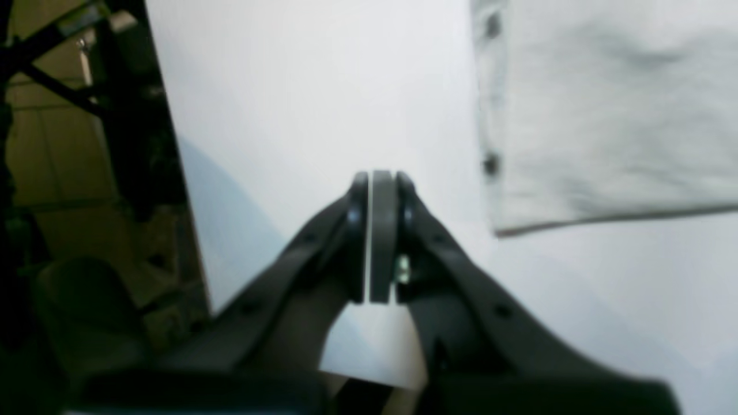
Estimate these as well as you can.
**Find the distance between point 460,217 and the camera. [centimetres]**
18 cm

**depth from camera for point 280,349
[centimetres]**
6 cm

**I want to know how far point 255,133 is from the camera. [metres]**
0.22 m

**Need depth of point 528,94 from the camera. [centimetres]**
15 cm

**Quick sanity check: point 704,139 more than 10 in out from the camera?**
nope

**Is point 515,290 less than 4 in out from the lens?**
nope

